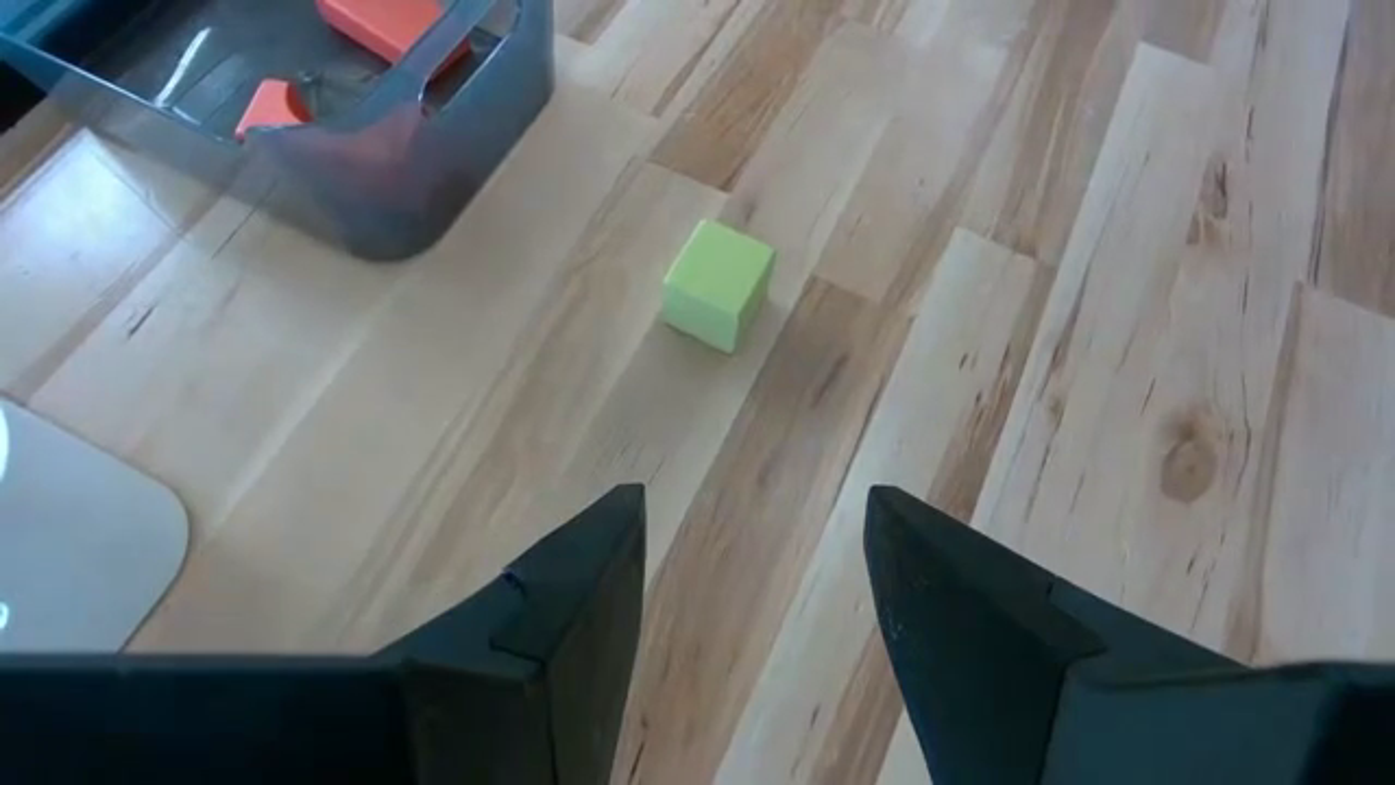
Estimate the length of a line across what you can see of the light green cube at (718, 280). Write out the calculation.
Real size ≈ 4.0 cm
Edge pixels: (691, 335), (742, 234)
Apparent size = sqrt((742 - 691)^2 + (335 - 234)^2) = 113 px
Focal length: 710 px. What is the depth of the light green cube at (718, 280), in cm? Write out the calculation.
Depth = focal length * real size / apparent size = 710 * 4.0 / 113 = 25.1 cm
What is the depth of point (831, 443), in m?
0.25
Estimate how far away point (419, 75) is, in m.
0.21
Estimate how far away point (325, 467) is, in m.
0.24
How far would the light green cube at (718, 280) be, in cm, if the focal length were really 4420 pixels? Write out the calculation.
Depth = focal length * real size / apparent size = 4420 * 4.0 / 113 = 156.5 cm
